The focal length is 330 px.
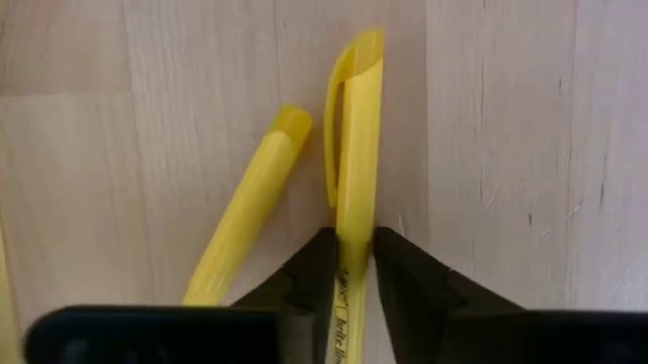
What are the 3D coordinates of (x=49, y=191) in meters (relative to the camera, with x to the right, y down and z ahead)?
(-0.085, 0.002, 0.099)

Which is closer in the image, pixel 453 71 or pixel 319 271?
pixel 319 271

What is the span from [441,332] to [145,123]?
0.312 ft

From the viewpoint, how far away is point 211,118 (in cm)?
9.7

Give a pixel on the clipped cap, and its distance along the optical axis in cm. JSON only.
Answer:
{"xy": [353, 111], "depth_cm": 8.6}

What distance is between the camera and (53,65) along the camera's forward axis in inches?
3.73

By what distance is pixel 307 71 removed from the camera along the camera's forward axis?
96 millimetres

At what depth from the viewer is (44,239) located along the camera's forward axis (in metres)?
0.101

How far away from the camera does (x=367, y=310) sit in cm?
10.0

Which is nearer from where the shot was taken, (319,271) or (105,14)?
(319,271)

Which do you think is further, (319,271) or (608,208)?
(608,208)

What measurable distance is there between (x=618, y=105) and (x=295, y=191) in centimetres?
10.0

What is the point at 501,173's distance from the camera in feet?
0.326

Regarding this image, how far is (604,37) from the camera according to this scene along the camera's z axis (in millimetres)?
95

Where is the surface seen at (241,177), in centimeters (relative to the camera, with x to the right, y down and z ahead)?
(-2.6, -0.2, 9.9)

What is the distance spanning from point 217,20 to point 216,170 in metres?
0.043

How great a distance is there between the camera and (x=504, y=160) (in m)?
0.099

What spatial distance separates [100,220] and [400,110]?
98mm
